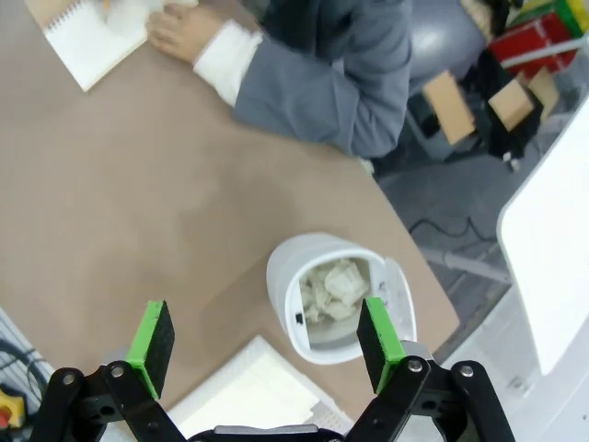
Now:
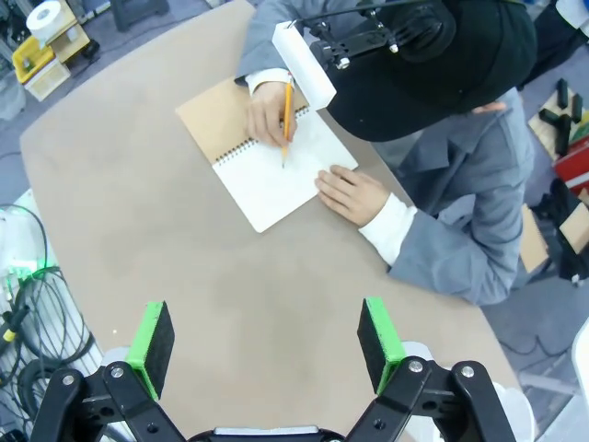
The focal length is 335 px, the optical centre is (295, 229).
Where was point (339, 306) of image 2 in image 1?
[175, 160]
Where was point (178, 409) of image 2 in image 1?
[32, 303]
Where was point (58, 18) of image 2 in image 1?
out of view
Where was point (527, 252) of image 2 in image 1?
[449, 123]
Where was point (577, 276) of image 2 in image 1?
[509, 154]
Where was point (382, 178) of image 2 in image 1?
[228, 13]
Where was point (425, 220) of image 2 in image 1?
[272, 49]
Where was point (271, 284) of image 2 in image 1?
[99, 145]
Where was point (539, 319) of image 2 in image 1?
[470, 200]
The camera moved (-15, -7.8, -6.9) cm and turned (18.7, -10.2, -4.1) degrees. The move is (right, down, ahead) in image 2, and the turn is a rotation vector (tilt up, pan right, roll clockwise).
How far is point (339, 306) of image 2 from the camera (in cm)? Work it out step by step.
Match in image 1: (175, 160)
Lens distortion: too large to triangulate
Depth by eye ≈ 52.3 cm
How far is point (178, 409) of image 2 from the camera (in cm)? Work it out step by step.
Match in image 1: (32, 303)
Lens distortion: too large to triangulate
Depth by eye ≈ 47.4 cm
